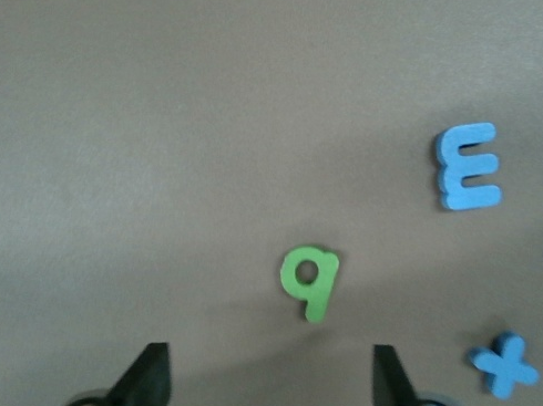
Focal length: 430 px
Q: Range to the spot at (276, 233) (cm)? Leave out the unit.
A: 19.4
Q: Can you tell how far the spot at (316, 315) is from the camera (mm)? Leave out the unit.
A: 189
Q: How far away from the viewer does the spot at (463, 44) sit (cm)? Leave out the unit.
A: 18.3
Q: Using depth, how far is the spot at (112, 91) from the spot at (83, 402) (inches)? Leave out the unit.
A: 5.2
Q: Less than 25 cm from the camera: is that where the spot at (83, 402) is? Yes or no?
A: Yes
